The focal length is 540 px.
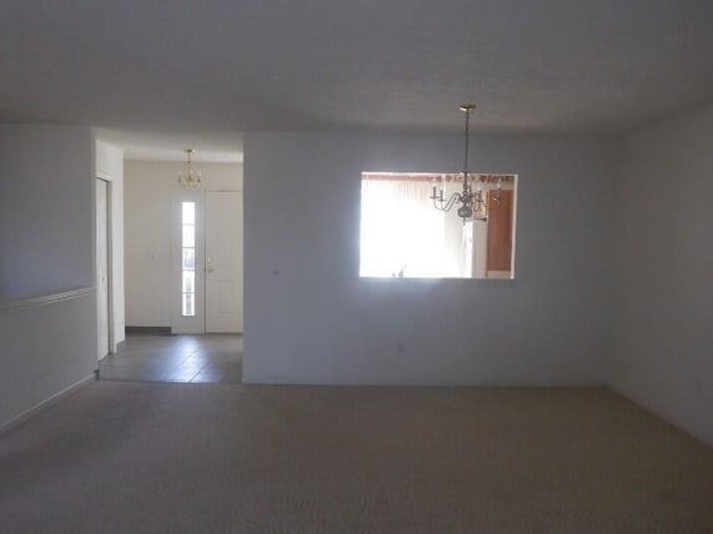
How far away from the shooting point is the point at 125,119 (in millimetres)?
4949

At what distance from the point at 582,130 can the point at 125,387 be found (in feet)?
16.9

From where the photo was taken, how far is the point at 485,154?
18.2 feet

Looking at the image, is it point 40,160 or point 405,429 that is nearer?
point 405,429

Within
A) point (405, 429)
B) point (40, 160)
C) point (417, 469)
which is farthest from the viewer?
point (40, 160)

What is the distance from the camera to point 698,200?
4.27 meters

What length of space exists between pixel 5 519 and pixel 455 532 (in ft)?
7.95

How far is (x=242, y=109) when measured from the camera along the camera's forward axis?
445 centimetres

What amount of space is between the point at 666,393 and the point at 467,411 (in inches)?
67.1

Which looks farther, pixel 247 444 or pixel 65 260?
pixel 65 260

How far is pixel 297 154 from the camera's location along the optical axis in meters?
5.52

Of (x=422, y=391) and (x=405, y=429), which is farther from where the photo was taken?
(x=422, y=391)

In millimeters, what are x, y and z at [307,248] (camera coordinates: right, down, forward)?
(-501, -186, 5568)

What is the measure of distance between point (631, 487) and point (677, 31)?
2667mm

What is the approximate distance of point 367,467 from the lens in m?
3.65

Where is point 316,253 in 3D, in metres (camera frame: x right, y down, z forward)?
(-0.41, -0.13, 5.57)

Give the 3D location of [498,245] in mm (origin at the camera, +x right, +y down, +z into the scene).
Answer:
(2066, -317, 7848)

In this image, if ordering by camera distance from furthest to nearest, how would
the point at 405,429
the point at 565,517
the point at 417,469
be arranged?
the point at 405,429
the point at 417,469
the point at 565,517

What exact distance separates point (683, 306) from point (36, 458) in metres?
5.03

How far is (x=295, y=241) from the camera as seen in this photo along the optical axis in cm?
556

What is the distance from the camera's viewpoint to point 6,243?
542cm

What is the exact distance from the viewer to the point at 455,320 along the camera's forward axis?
5610 millimetres

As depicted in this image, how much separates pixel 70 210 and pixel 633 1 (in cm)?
515
